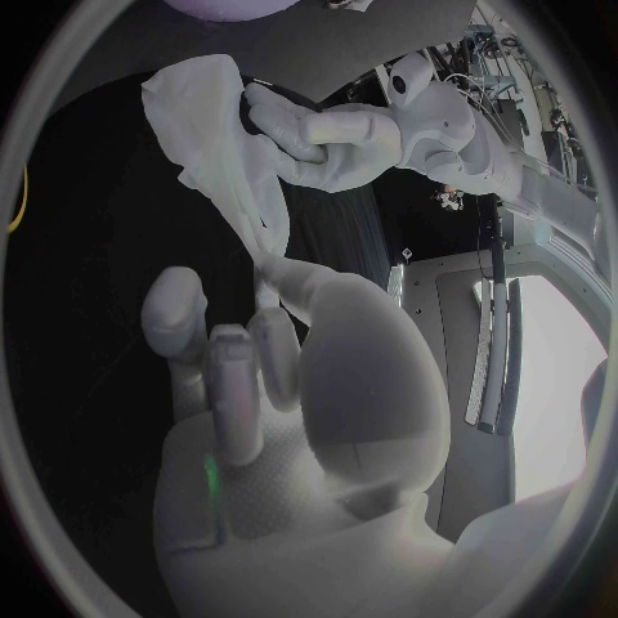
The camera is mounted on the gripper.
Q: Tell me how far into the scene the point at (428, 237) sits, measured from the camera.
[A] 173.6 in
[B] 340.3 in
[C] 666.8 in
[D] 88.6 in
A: D
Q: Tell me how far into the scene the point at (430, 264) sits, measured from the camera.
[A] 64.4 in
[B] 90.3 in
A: B
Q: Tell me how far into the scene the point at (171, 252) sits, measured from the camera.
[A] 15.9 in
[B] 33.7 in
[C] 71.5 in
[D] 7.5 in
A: A
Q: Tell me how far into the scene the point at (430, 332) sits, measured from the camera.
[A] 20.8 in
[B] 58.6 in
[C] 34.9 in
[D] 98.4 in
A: B
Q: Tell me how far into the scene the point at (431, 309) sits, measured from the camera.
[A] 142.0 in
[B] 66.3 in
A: B
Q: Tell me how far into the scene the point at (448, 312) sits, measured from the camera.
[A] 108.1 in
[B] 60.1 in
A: B
